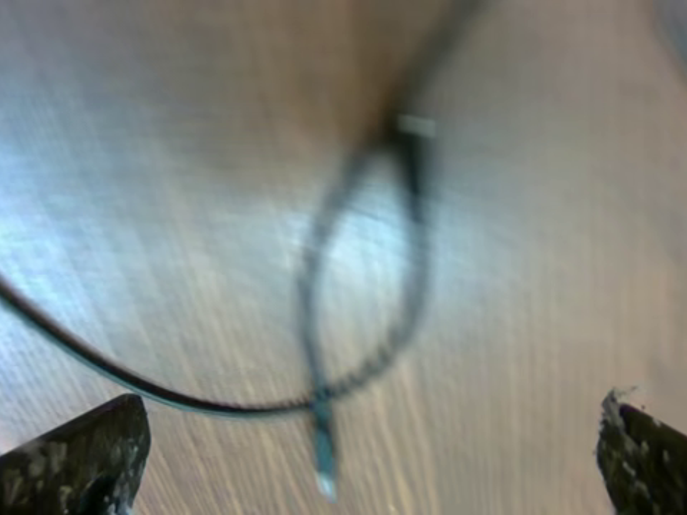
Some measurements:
Query: does the spot at pixel 614,492 sit closer to the lens than the spot at pixel 275,238 does
Write 1 for yes and 0 for no.
Result: 1
Query: Distance from the spot at pixel 391,279 to the spot at pixel 641,93, in mm?
Result: Around 112 millimeters.
Query: At what distance from the camera does the spot at pixel 601,361 appear, in mm?
Result: Around 208 millimeters.
Query: Is the separation between the spot at pixel 337,92 and the camera under 60 millimeters? Write 1 for yes and 0 for no.
Result: 0
Query: How far from the camera would you say the spot at pixel 441,92 is, in mm?
Result: Around 150 millimeters.
Query: Could you estimate how far the spot at pixel 641,93 is from the camera, in mm?
Result: Around 157 millimeters.
Query: Checking: how far is the spot at pixel 391,279 from my camera right now, in mm?
Result: Around 178 millimeters.
Query: The spot at pixel 441,92 and the spot at pixel 601,361: distance, in mm?
Result: Around 147 millimeters.
